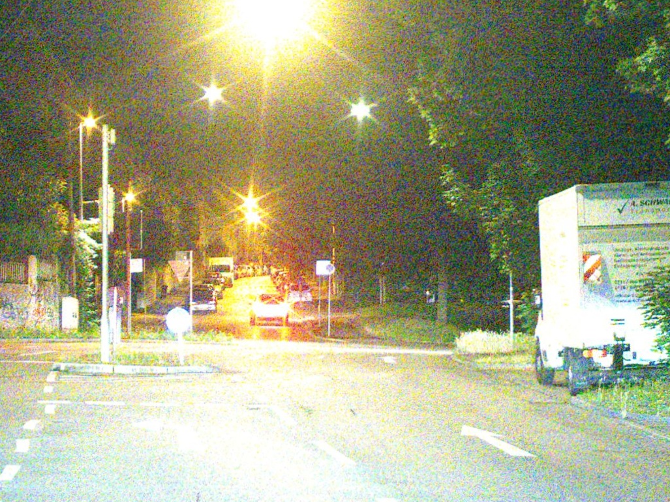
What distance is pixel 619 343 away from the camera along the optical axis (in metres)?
31.4

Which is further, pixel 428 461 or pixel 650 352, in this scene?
pixel 650 352

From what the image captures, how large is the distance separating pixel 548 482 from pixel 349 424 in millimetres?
7038

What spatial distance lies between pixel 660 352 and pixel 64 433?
11433 mm

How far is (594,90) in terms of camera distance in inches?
1685

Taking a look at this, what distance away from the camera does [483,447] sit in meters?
22.2

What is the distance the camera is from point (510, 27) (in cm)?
4349

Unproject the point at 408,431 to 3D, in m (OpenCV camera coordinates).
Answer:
(0.81, 1.97, 24.49)

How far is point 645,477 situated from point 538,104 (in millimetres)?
23661

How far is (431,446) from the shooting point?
2242 cm

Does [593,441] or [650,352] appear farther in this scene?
[650,352]

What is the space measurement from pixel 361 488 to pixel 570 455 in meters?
4.66

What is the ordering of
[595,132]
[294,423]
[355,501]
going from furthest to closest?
1. [595,132]
2. [294,423]
3. [355,501]

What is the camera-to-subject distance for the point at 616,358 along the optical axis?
103 feet

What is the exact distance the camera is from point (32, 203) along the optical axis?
75.4 meters

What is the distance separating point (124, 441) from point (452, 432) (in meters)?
4.31

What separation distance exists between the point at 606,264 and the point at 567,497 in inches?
573

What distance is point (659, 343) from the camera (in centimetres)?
3151

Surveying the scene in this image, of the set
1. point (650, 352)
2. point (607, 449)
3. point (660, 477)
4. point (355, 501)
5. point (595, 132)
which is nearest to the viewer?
point (355, 501)

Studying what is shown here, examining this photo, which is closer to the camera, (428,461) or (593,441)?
(428,461)

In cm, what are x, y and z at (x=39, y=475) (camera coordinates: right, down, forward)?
(-235, 178, 1772)

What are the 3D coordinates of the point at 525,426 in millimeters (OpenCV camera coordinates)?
(2211, 2028, 25941)

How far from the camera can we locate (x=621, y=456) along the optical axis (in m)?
21.5
